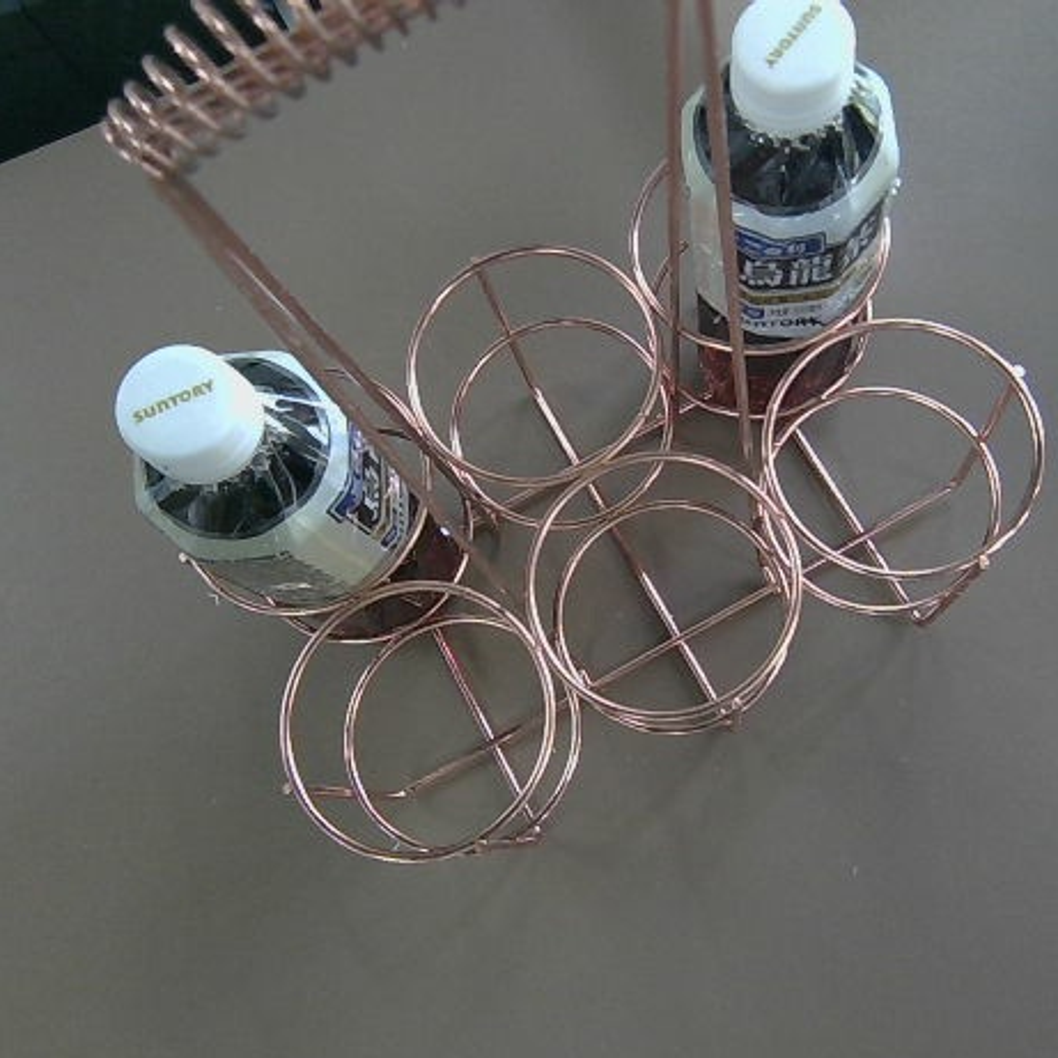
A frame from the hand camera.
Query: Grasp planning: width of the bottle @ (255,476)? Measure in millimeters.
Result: 54 millimeters
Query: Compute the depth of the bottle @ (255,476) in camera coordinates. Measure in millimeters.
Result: 275 millimeters
